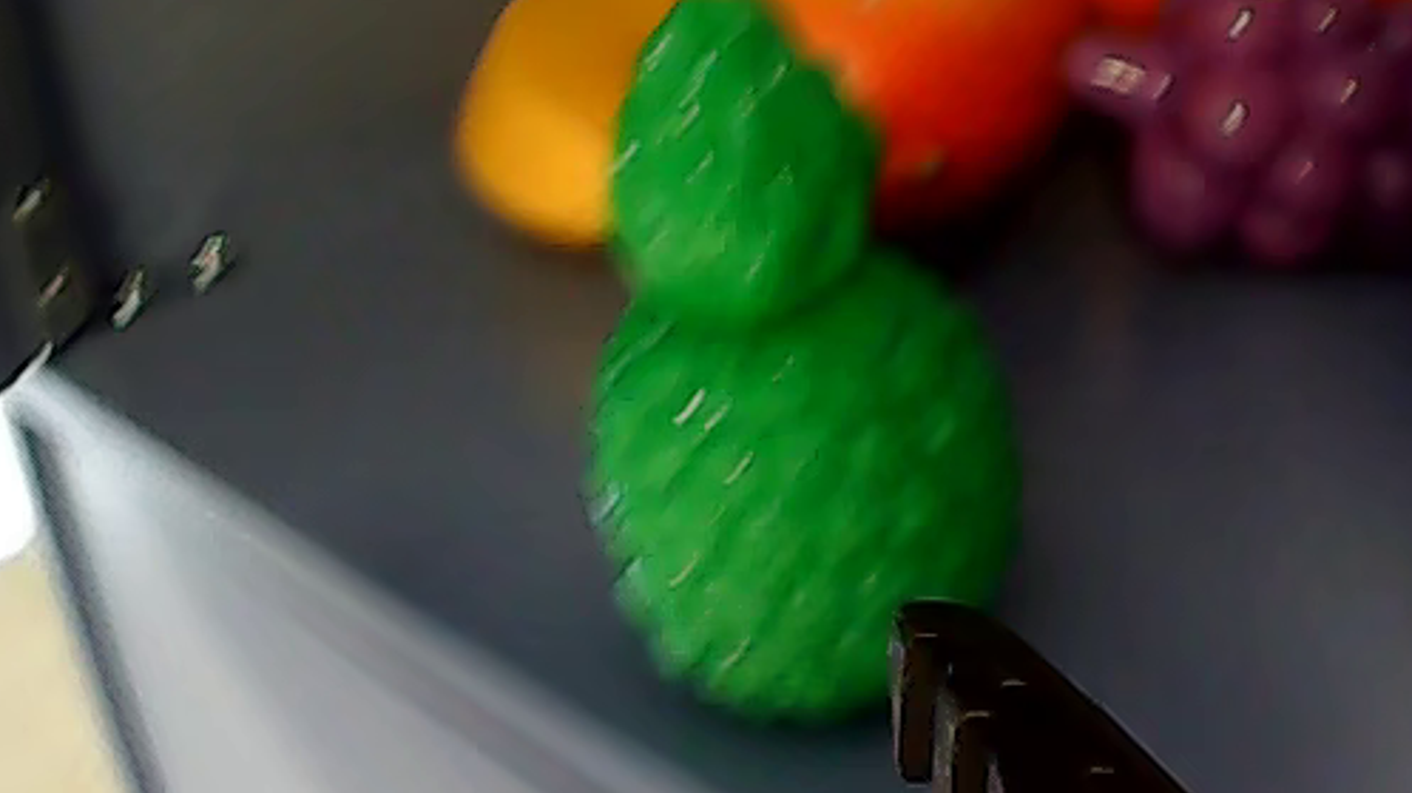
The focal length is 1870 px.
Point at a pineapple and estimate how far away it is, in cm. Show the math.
Position in the image: (802, 433)
Opposite edges: (789, 717), (829, 79)
Size in the image = sqrt((829 - 789)^2 + (717 - 79)^2) = 639 px
Real size: about 6.4 cm
Distance = focal length * real size / size in the image = 1870 * 6.4 / 639 = 18.7 cm
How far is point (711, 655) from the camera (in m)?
0.185
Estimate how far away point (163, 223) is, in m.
0.327
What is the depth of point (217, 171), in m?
0.330
